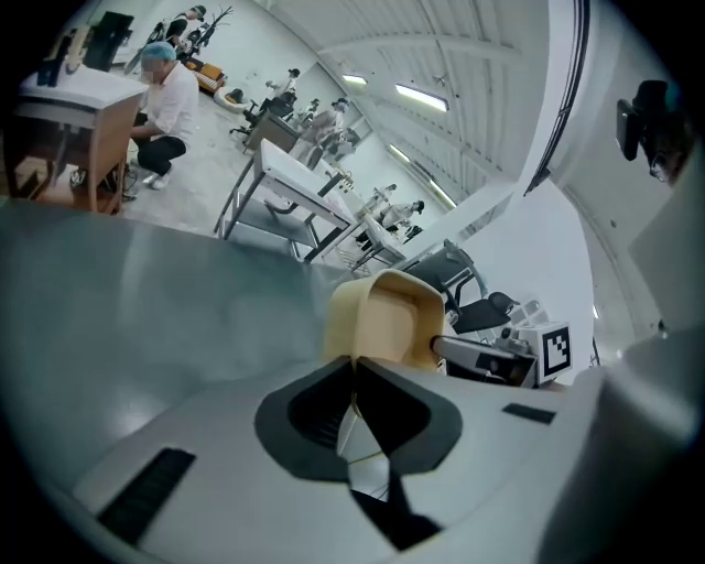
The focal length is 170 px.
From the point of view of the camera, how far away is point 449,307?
96.0 cm

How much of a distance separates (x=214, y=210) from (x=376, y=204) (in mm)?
4719

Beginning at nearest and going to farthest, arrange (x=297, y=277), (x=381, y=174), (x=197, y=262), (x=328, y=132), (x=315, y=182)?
1. (x=197, y=262)
2. (x=315, y=182)
3. (x=297, y=277)
4. (x=328, y=132)
5. (x=381, y=174)

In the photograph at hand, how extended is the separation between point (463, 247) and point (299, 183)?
2.86 m

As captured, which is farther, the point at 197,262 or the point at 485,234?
the point at 485,234

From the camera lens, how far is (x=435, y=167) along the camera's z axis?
3.93 meters

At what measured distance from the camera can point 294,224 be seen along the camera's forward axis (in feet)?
3.90

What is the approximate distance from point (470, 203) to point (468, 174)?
193.7cm

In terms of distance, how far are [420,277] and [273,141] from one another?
9.421ft

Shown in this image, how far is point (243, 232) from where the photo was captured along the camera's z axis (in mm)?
1055

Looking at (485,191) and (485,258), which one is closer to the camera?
(485,191)

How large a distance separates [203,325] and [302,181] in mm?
806

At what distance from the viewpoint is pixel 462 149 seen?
2209 millimetres

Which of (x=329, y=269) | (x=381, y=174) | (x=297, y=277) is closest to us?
(x=297, y=277)

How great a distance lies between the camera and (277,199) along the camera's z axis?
1960mm

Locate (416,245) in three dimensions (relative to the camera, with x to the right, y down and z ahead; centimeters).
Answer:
(86.6, -43.7, 210.9)

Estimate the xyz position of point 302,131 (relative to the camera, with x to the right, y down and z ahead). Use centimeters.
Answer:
(-78.3, -232.3, 207.9)

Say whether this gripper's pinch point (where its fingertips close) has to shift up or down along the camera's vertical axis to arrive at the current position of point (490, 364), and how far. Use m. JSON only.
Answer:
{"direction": "down", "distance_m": 0.046}

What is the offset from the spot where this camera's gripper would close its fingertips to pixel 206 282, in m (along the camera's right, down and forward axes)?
(-0.642, -0.033, 0.482)

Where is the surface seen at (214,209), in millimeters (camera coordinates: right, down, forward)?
(-1192, -591, 1143)

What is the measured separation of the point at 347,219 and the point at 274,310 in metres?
0.72

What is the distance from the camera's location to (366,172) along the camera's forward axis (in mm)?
5372

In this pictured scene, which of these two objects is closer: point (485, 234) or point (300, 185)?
point (300, 185)

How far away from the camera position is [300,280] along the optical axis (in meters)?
1.09

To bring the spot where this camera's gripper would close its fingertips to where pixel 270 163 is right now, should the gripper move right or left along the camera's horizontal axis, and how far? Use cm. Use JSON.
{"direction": "left", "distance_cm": 36.1}

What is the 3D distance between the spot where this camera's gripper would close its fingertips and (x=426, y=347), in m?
0.15

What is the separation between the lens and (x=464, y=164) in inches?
106.30
